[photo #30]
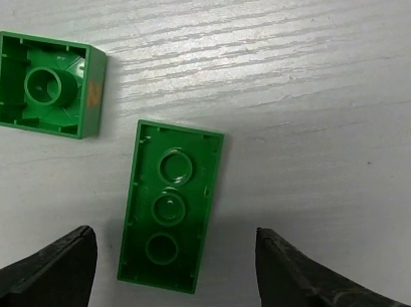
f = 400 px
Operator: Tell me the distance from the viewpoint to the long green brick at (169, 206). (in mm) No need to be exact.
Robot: 152
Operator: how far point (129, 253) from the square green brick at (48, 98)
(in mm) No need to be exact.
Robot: 67
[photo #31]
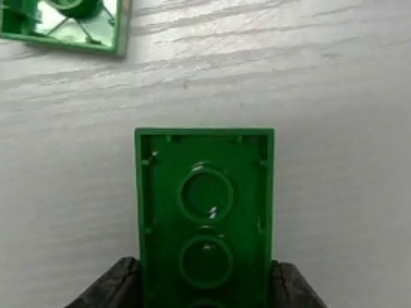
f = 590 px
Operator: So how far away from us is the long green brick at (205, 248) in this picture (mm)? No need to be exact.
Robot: 138
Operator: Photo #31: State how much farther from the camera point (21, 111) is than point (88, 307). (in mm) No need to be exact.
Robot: 74
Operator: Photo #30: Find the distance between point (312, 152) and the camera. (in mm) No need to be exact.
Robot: 155
